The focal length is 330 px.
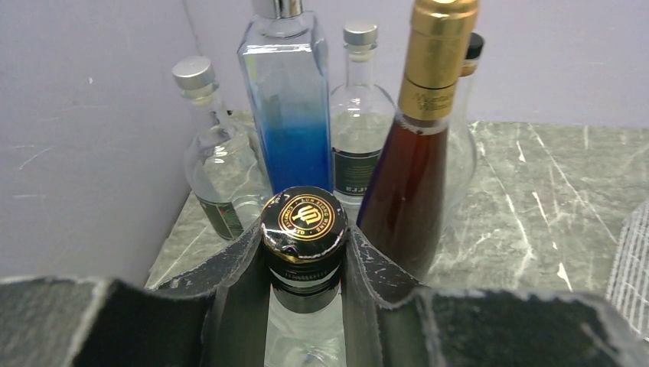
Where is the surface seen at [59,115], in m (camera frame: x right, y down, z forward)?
(-0.250, -0.067, 0.309)

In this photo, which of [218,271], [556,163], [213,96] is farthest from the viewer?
[556,163]

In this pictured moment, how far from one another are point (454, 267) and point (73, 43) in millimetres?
478

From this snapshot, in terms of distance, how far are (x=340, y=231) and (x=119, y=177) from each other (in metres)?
0.37

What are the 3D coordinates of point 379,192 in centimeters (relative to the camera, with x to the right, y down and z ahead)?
(4.1, 0.5, 24.0)

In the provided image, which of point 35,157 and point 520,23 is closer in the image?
point 35,157

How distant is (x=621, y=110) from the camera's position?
21.08 inches

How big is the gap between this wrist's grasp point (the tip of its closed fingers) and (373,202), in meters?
0.11

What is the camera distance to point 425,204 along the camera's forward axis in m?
0.24

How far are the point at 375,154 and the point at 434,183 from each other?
0.547 ft

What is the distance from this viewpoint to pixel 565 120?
0.56 meters

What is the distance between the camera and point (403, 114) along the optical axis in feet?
0.62

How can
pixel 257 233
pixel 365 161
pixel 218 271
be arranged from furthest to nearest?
pixel 365 161 > pixel 257 233 > pixel 218 271

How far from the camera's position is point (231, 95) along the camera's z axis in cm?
62.4

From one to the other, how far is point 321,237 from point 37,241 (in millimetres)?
317

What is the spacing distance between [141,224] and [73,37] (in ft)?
0.75

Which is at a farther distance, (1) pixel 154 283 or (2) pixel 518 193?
(2) pixel 518 193

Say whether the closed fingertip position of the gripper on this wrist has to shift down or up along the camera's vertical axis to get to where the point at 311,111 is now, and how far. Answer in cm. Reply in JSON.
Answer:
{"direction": "up", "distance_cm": 7.4}

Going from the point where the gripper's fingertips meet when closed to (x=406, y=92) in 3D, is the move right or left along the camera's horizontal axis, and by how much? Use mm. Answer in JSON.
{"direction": "right", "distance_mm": 51}

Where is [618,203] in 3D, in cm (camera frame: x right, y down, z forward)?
(40.7, 2.5, 45.2)

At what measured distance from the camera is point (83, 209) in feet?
1.12

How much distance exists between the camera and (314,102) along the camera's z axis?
24.4cm

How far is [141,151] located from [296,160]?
258mm

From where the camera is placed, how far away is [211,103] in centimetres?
29.0

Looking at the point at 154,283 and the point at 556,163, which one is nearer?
the point at 154,283

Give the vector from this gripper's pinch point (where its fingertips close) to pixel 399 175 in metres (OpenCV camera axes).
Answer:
(0.057, -0.024, 0.070)

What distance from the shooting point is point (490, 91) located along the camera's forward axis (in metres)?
0.54
